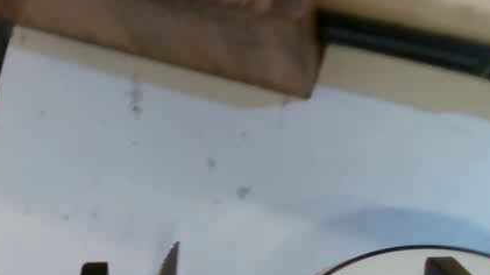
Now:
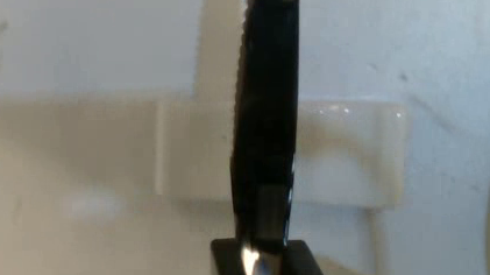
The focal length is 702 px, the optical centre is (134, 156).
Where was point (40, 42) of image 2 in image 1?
out of view
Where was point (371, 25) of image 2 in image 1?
out of view
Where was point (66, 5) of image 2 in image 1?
out of view
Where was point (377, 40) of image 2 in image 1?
out of view
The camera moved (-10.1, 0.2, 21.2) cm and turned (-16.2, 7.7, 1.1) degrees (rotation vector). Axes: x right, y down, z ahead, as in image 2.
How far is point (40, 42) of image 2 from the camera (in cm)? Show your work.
Same point in image 1: out of view, so can't triangulate
Depth by eye ≈ 23.2 cm
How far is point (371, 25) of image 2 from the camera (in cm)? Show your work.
Same point in image 1: out of view, so can't triangulate
Depth by eye ≈ 21.7 cm
